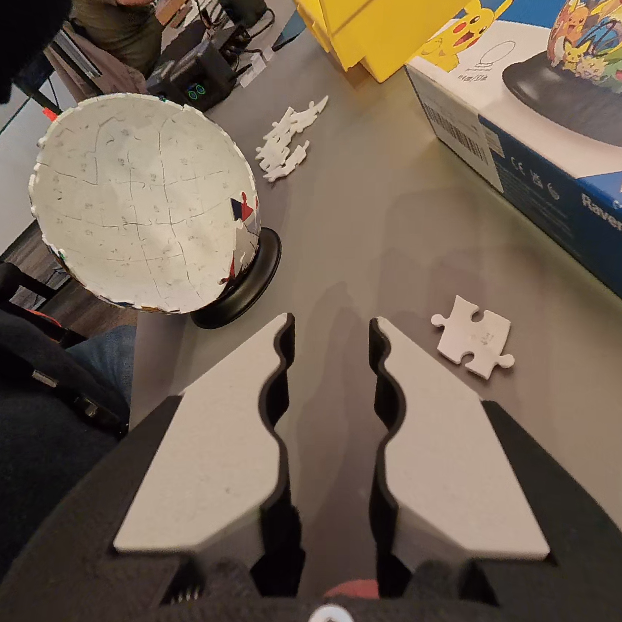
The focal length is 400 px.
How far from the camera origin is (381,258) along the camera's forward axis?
227 mm

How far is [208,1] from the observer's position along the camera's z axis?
3.783 feet

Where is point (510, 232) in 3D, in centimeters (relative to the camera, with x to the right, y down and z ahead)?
(9.3, -3.4, 18.4)

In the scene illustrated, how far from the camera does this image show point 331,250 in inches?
10.15

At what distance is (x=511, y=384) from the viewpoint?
14.5 cm

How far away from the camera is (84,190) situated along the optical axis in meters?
0.287

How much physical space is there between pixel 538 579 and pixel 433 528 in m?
0.016

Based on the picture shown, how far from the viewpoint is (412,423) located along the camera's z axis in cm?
8.4

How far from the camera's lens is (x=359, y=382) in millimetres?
188

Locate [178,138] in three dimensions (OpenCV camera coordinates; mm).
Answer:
(-89, -115, 296)

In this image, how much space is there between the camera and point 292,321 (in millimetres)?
129

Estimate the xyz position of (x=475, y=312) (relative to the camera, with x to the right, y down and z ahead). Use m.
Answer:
(0.073, 0.002, 0.171)

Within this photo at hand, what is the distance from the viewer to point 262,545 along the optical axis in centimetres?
6.9

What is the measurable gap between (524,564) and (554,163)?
122mm

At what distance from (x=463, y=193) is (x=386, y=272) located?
0.057m

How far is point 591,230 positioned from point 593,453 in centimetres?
7.2
